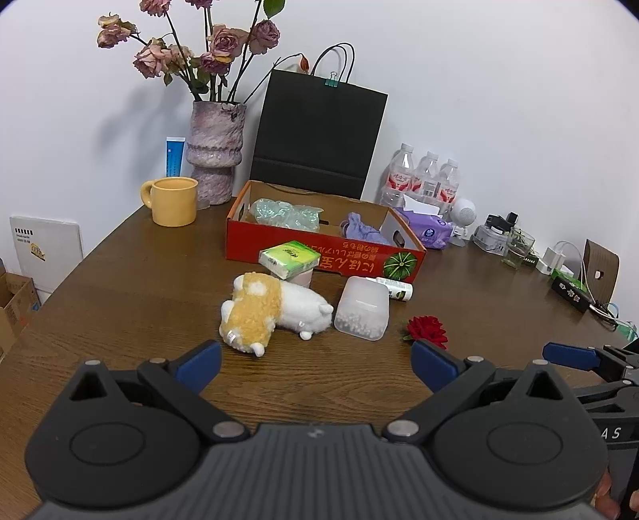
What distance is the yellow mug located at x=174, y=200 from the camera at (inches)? 19.8 in
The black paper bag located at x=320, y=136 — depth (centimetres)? 59.4 cm
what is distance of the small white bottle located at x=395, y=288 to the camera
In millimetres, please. 456 mm
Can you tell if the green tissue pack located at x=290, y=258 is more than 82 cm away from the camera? nope
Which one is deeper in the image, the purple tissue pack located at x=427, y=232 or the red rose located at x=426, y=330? the purple tissue pack
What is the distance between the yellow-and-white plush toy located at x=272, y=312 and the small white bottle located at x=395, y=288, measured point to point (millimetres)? 220 mm
